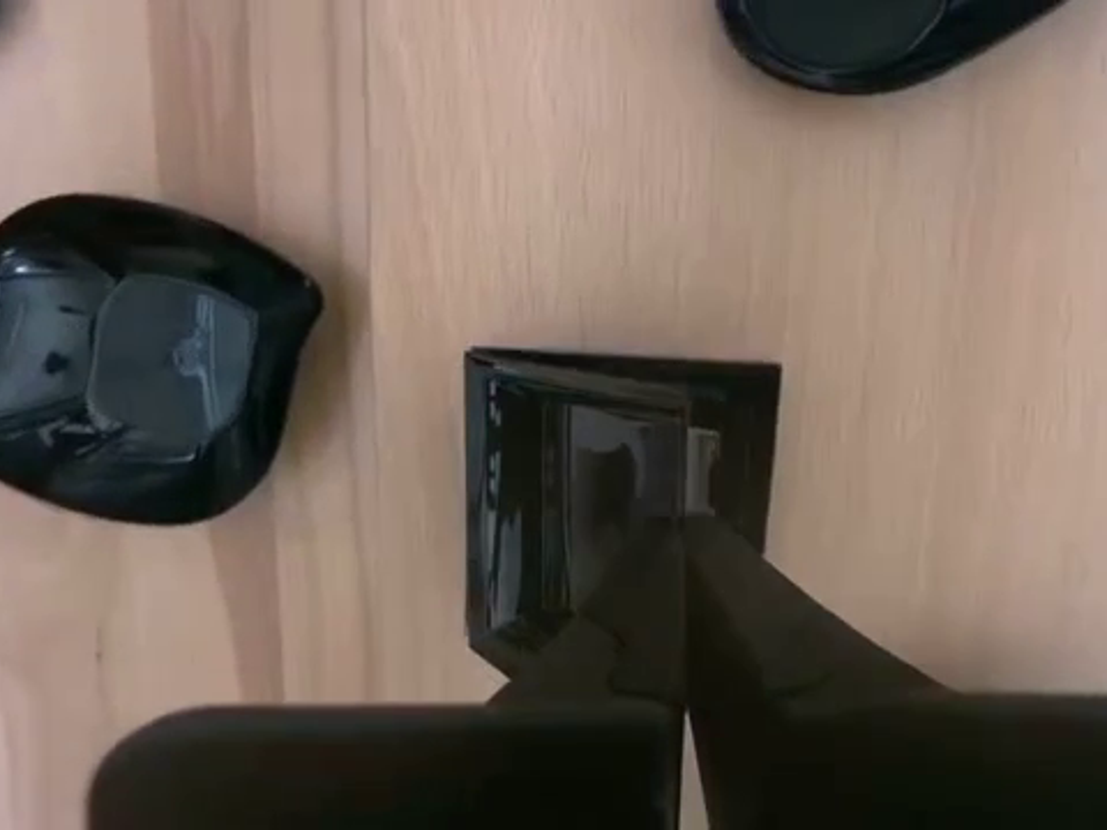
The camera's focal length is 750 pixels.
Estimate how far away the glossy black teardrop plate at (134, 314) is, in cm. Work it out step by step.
Actual size ≈ 8.2 cm
Opposite edges: (76, 511), (170, 209)
Apparent size = sqrt((170 - 76)^2 + (511 - 209)^2) = 316 px
Distance = focal length * actual size / apparent size = 750 * 8.2 / 316 = 19.5 cm
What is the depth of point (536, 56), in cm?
15.8
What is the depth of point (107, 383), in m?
0.19
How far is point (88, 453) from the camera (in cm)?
18.9
